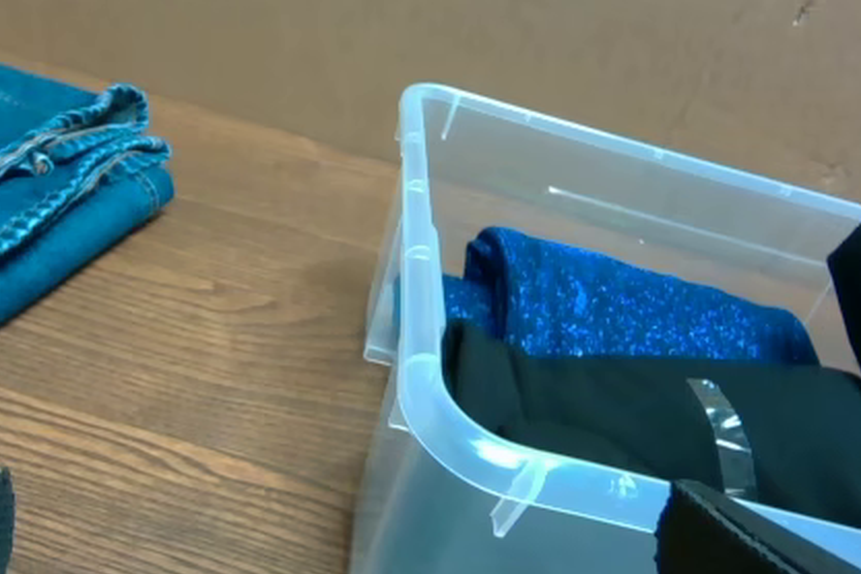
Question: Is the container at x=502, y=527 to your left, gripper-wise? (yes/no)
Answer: no

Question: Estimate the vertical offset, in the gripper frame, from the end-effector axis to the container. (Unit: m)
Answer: down by 0.058 m

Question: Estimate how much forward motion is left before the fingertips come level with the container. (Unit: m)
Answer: about 0.051 m

